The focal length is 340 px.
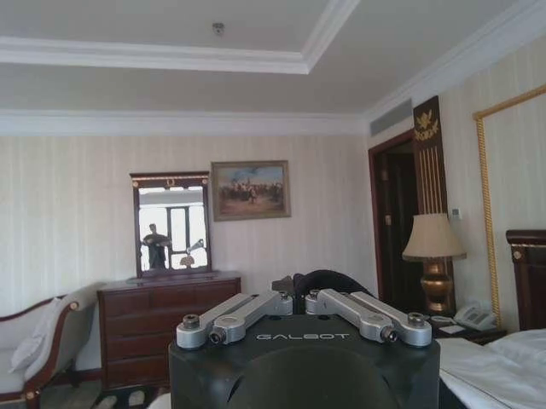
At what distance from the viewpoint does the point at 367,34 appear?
2.171 meters

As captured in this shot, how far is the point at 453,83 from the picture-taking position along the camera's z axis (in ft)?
8.204

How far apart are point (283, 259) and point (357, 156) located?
142.7cm

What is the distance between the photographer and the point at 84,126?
3.183 meters

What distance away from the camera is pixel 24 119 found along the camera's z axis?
307.0 centimetres

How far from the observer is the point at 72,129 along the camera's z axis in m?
3.160

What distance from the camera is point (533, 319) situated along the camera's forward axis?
193.4 centimetres

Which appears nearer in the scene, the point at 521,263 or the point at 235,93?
the point at 521,263

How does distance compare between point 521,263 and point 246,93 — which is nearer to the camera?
point 521,263

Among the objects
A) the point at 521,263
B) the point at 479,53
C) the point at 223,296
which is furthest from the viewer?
the point at 223,296

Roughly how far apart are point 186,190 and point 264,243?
0.959m

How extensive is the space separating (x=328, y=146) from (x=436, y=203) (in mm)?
1401

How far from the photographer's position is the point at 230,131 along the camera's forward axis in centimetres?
349.9

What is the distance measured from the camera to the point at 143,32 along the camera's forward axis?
218.4cm

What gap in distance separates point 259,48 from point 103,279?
247.3 centimetres

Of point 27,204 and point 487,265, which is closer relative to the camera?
point 487,265

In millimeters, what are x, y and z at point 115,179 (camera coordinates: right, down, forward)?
(-1530, -287, 3225)

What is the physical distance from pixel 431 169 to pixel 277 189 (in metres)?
1.498

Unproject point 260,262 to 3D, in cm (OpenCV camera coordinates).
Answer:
(-14.5, 55.7, 349.2)

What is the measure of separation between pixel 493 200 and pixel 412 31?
1.233 meters

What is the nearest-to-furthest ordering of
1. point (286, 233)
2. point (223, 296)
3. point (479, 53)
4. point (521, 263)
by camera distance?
1. point (521, 263)
2. point (479, 53)
3. point (223, 296)
4. point (286, 233)

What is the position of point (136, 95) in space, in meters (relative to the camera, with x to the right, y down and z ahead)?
(-1.185, -0.976, 2.880)

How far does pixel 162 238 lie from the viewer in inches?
127.84
